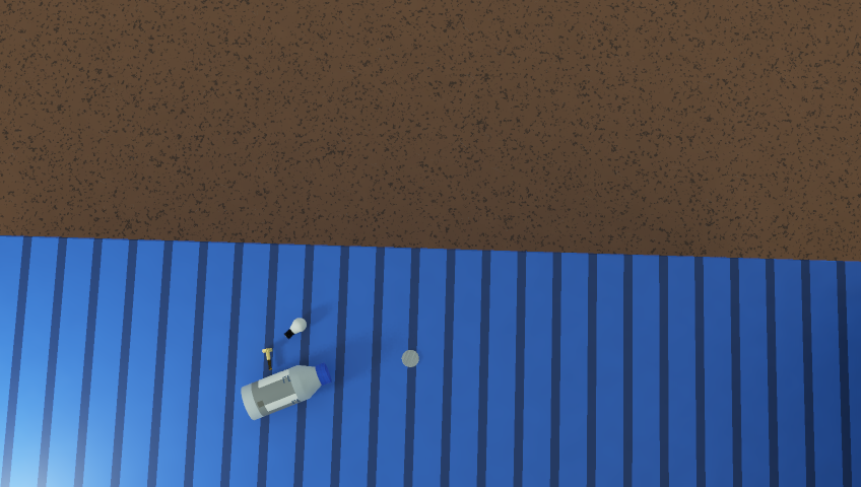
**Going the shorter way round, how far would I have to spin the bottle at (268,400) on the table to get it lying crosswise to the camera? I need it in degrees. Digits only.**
21

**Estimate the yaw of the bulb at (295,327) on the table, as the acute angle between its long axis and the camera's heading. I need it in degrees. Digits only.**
48

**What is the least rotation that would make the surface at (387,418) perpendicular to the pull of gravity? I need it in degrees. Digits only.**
0

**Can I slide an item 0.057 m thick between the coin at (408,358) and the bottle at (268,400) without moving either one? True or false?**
True

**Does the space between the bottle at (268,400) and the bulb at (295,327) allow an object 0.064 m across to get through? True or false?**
False

